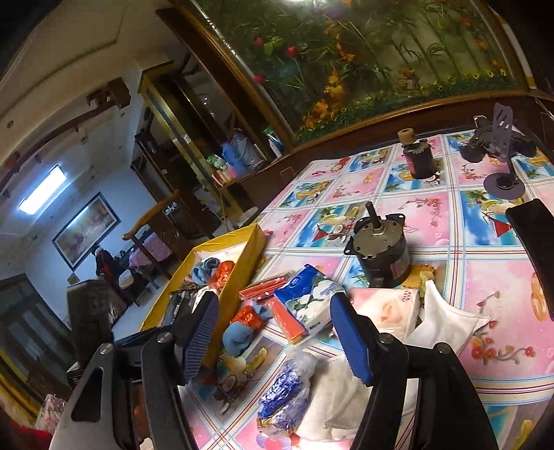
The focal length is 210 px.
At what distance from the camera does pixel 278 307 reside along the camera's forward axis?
254mm

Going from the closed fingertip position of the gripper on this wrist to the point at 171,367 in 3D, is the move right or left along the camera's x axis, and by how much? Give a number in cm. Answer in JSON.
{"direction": "left", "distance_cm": 4.0}

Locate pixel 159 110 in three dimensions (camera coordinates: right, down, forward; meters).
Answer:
(-1.398, -1.575, 1.969)

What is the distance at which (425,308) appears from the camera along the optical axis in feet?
0.432

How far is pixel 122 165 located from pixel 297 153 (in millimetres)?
4726

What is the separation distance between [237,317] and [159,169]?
3.984 metres

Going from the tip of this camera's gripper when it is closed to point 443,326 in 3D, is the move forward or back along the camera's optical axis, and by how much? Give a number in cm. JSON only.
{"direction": "back", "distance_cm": 1.8}

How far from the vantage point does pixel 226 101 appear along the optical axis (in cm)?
150.6

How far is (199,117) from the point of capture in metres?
2.069

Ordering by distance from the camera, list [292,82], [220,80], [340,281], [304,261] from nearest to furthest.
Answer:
[340,281]
[304,261]
[292,82]
[220,80]

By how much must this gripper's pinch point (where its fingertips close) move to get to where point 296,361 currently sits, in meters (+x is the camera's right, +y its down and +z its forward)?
(0.019, 0.070, 0.033)

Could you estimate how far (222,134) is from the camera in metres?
2.205

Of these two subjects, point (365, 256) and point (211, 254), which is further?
point (211, 254)

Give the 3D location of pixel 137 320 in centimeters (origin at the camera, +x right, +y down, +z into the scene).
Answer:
(-219.3, 131.6, 275.1)

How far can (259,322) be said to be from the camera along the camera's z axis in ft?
0.873

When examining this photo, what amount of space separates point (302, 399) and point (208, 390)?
15.2 centimetres

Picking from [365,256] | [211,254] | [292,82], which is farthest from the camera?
[292,82]

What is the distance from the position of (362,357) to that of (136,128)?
421.7 cm

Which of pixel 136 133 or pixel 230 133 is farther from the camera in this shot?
pixel 136 133

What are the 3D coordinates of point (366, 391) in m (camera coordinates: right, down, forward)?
(0.072, 0.118, 0.121)

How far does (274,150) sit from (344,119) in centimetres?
65.4

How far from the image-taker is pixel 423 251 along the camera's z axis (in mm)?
208

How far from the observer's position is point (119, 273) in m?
3.637

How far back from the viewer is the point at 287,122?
1.486m

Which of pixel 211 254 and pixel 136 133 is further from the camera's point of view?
pixel 136 133

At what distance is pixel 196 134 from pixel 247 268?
2.244m

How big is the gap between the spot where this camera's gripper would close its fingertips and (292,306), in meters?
0.091
